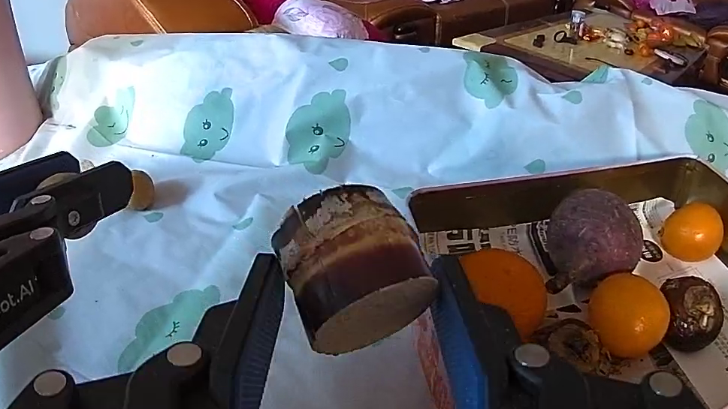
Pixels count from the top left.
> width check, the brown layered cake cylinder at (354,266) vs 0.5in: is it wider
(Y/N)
Y
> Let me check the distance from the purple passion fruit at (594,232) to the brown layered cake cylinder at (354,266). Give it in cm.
I get 14.0cm.
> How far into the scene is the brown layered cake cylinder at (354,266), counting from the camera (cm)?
9.8cm.
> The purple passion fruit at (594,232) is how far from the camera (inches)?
That's 7.3in.
